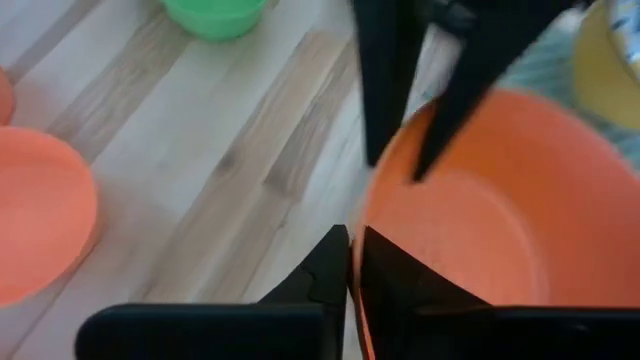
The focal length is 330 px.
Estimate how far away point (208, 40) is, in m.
0.33
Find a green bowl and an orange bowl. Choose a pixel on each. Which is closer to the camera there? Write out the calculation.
Green bowl: pixel (218, 19), depth: about 29.3 cm
Orange bowl: pixel (47, 186), depth: about 25.5 cm
Comparison: 25.5 < 29.3
Answer: orange bowl
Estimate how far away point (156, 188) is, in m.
0.28
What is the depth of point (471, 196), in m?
0.13
